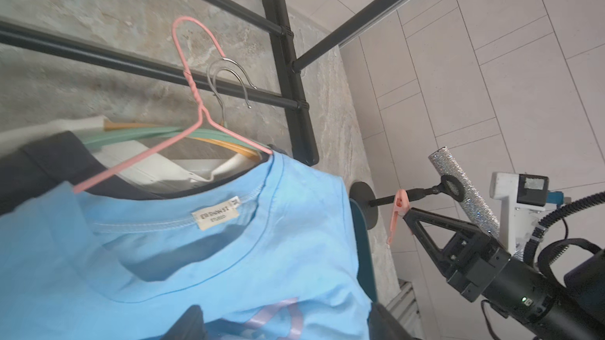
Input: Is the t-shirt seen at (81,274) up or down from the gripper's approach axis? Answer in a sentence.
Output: To aim directly at the t-shirt seen at (81,274), the end effector must shift, in its own frame, down.
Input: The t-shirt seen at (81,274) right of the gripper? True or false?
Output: False.
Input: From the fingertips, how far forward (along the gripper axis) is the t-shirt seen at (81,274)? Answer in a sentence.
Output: The approach depth from the fingertips to the t-shirt seen at (81,274) is about 0.039 metres.
